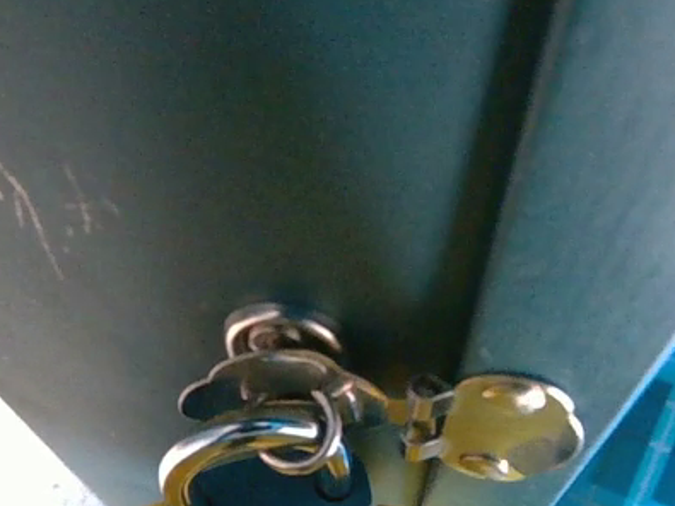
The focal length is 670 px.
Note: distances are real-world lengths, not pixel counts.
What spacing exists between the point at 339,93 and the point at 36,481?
15.8 cm

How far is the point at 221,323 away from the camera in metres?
0.075

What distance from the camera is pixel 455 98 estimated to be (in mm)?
48

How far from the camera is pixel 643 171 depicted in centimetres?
4.8

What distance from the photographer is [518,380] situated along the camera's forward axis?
66mm

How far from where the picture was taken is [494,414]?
7.1cm

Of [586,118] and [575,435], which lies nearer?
[586,118]

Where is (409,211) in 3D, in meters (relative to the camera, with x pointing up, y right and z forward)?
(0.003, 0.006, 0.056)

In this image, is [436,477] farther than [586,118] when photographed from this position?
Yes

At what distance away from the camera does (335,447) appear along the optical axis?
0.070 m

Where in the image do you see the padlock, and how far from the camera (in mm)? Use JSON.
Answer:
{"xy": [265, 498], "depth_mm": 77}

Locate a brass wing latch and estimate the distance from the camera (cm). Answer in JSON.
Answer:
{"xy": [499, 428], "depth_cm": 7.3}

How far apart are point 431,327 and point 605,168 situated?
2.4 cm

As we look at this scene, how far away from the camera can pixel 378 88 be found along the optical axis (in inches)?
1.89

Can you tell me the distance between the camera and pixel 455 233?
0.057 m

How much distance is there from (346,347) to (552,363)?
0.80 inches

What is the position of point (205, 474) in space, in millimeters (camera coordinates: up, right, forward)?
(-27, -16, 79)

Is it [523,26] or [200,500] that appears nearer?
[523,26]
